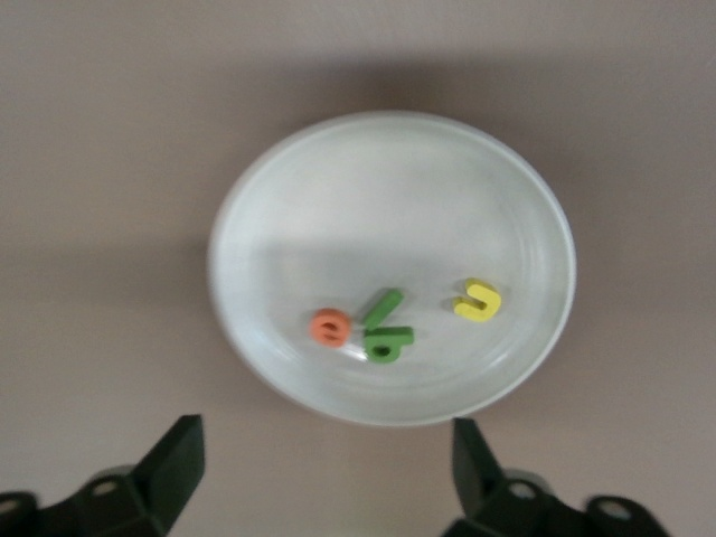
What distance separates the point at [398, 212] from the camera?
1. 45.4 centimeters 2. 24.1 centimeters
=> 2
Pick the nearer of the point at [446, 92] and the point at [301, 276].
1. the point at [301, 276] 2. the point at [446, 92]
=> 2
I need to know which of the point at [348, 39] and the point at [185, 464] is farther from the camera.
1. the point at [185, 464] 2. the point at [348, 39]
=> 2
